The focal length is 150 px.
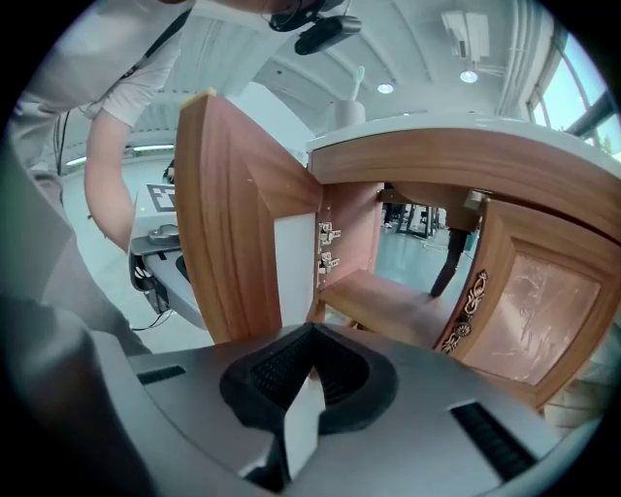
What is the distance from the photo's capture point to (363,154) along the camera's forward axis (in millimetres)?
208

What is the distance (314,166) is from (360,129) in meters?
0.118

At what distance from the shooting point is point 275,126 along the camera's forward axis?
10.624ft

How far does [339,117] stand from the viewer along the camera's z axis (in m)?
0.247

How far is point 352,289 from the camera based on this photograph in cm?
39.7

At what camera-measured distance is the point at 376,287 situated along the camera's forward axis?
0.401m

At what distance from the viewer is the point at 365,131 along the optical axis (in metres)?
0.194

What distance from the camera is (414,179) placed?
0.541ft

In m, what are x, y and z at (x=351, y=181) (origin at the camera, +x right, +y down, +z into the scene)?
(0.066, -0.119, 0.233)

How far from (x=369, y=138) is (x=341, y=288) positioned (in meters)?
0.360

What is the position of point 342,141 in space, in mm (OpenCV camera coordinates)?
(53, -199, 228)

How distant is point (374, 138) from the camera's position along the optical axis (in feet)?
0.618

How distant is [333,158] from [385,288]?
36.3 cm

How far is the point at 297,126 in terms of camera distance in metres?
3.723

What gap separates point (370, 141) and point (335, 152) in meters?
0.071

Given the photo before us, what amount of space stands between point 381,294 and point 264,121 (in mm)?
4568

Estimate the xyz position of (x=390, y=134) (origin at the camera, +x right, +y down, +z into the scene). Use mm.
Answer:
(115, -173, 169)
